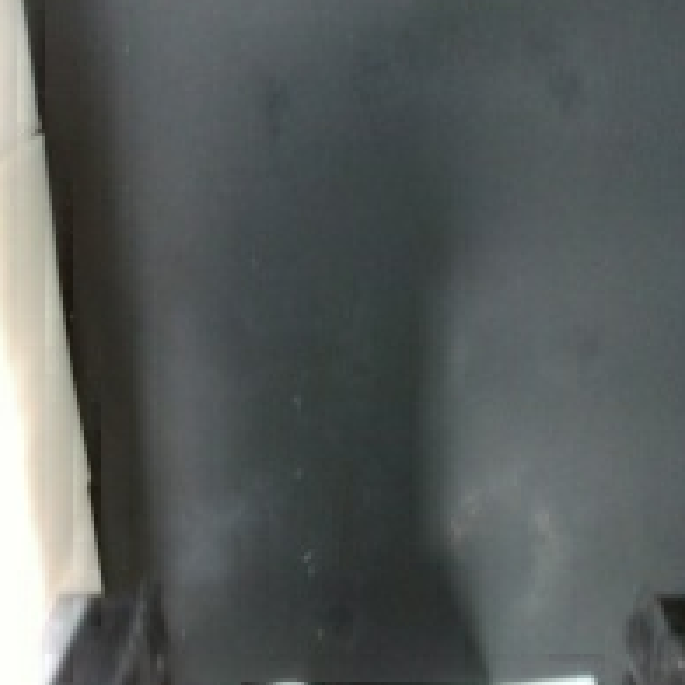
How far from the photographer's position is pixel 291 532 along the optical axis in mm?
152

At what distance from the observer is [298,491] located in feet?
0.488

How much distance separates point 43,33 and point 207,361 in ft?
0.175

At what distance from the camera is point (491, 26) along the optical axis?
123mm

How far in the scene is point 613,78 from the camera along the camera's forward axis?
0.415 ft

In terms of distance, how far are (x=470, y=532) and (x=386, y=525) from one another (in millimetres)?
24

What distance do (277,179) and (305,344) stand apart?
24 mm

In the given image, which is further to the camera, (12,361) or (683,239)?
(683,239)

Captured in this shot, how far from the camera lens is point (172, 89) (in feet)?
0.404

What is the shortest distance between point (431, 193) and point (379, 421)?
0.120ft

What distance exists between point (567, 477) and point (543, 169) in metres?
0.051

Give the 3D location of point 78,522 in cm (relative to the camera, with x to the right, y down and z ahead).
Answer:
(-6.6, 2.5, 14.1)

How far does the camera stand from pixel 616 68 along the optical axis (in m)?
0.126

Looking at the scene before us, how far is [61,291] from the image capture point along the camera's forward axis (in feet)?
0.435

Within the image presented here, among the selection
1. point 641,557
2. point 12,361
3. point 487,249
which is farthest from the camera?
point 641,557

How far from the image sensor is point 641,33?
12.4 cm

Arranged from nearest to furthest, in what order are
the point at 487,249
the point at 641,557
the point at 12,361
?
the point at 12,361 < the point at 487,249 < the point at 641,557

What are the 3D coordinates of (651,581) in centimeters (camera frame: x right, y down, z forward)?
(9.2, 4.0, 16.2)

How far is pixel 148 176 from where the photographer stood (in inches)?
5.01

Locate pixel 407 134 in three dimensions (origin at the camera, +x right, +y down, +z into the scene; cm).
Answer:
(1.5, -2.7, 12.7)

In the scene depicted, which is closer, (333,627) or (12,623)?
(12,623)

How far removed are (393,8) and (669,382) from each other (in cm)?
9.4

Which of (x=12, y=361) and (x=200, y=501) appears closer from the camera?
(x=12, y=361)
